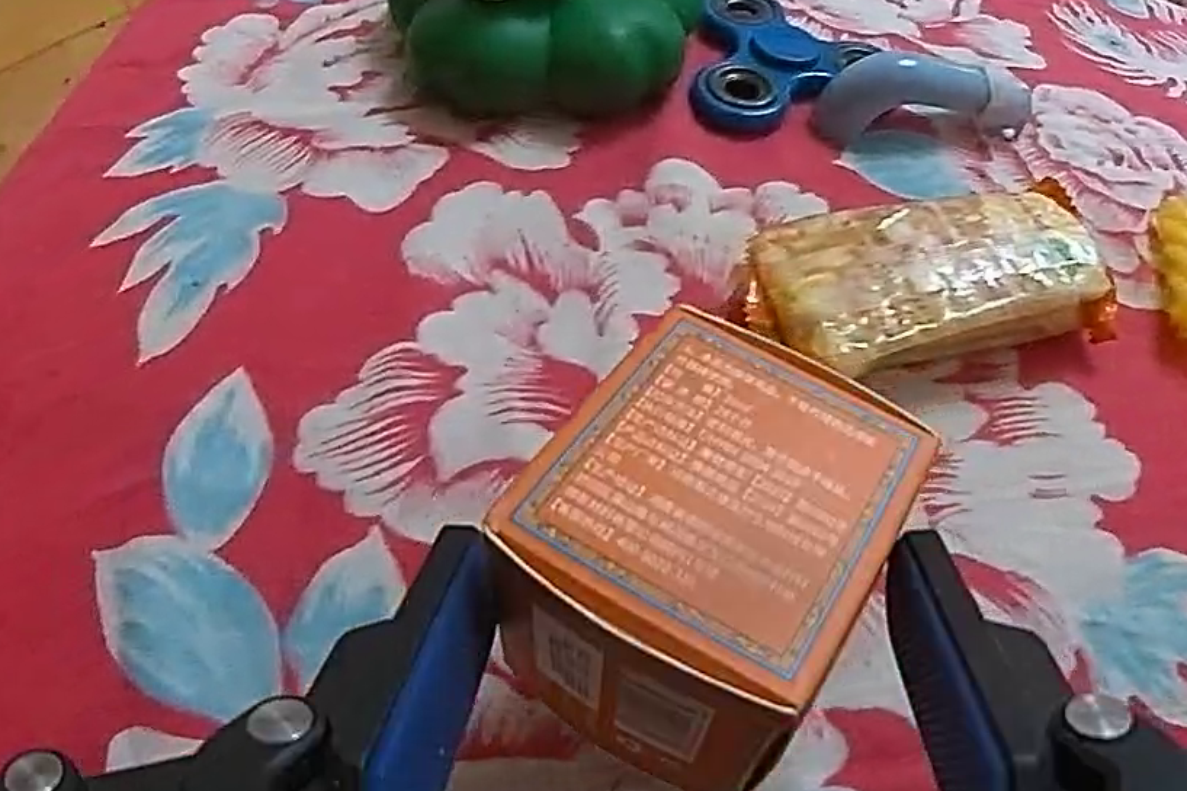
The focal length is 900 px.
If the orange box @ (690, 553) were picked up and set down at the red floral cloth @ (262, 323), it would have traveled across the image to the left.
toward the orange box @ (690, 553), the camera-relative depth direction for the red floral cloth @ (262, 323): closer
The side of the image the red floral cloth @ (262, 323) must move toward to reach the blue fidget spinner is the right.
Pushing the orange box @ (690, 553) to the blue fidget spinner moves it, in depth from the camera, farther
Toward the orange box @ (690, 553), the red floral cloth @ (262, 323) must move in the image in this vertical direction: down.
